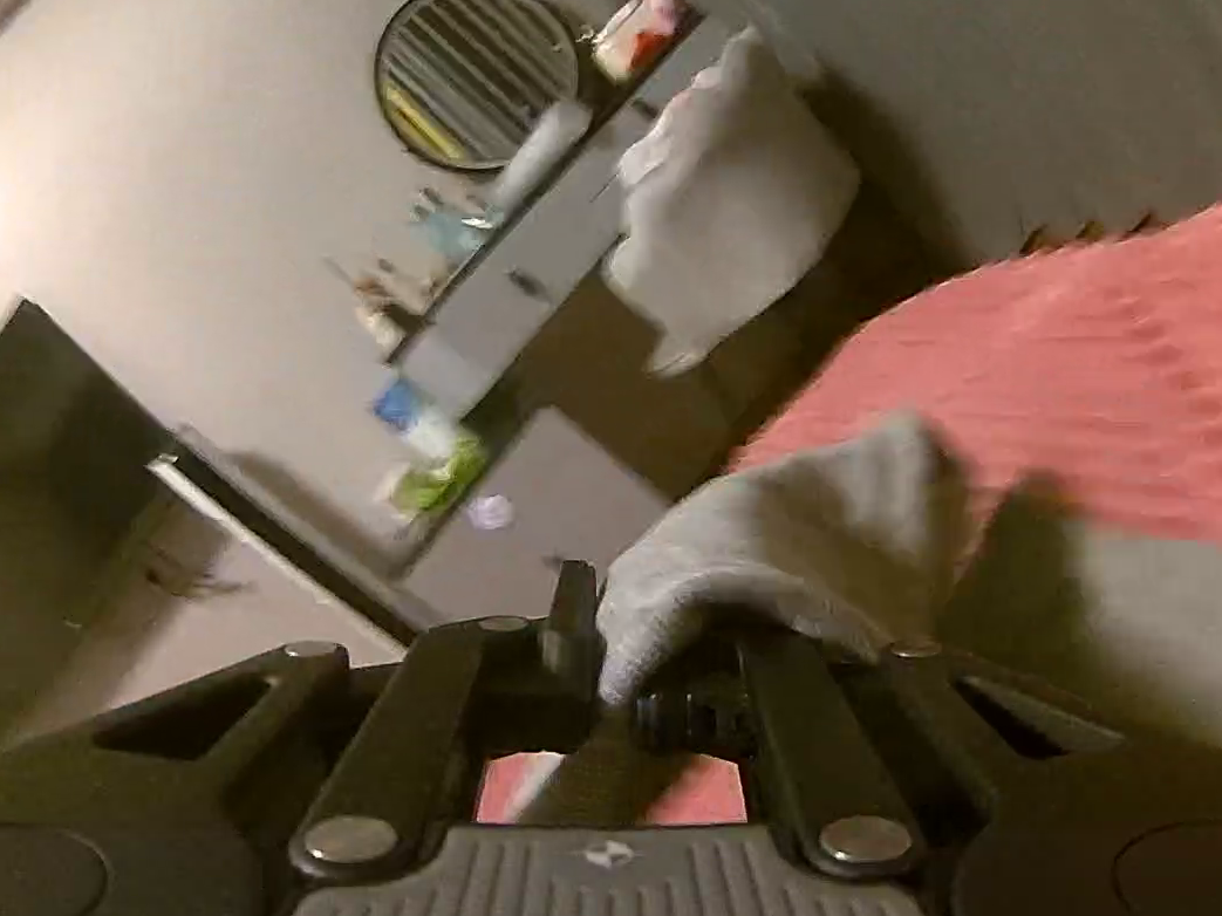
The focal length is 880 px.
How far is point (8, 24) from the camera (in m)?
1.663
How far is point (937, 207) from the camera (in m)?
1.590
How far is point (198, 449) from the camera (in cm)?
158.2
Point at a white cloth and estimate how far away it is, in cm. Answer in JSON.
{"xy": [737, 189], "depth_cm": 132.9}
